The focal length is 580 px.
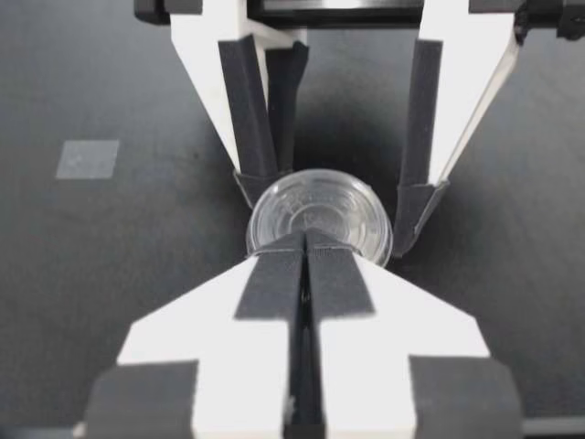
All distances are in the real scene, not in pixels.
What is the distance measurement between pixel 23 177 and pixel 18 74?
5.4 centimetres

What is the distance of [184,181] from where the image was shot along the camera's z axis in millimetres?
221

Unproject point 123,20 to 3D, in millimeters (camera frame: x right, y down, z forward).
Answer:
(-84, -88, 262)

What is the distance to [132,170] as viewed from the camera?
0.735ft

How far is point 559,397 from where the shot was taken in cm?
18.1

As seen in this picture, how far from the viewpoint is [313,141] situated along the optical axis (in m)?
0.23

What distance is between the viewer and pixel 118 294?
0.656 feet

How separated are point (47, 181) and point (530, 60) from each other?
0.661 feet

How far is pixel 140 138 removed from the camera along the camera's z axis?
231 mm

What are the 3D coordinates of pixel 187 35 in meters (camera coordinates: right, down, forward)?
(-0.033, -0.049, 0.159)

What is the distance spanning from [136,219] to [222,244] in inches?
1.35

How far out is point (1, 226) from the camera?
0.21 meters

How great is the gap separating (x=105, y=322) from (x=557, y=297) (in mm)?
152

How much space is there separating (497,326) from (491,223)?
3.9 cm

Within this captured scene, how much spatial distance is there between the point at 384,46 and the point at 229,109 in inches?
4.38

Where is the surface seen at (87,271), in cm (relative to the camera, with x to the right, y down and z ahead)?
(-7.8, 1.9, 20.5)

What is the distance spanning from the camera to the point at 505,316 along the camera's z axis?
0.19 m

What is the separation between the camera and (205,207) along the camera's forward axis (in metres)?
0.21
